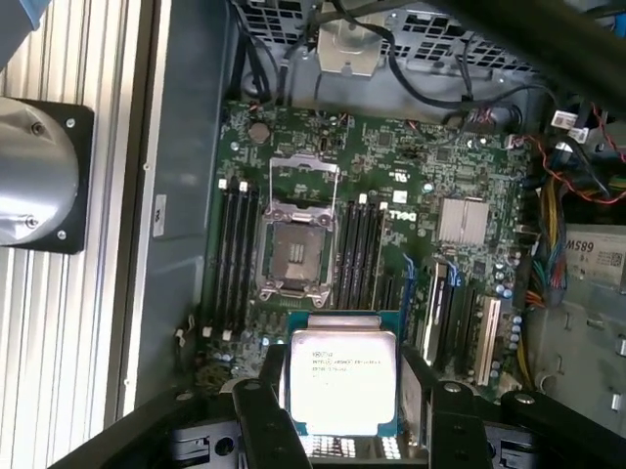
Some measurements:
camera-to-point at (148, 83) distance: 0.236 metres.
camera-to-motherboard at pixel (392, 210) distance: 0.384 metres.
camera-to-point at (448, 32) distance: 0.322 metres.
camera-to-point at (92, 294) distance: 0.426 metres.
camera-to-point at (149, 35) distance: 0.234 metres.
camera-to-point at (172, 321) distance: 0.338 metres.
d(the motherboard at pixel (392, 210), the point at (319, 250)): 0.083 metres.
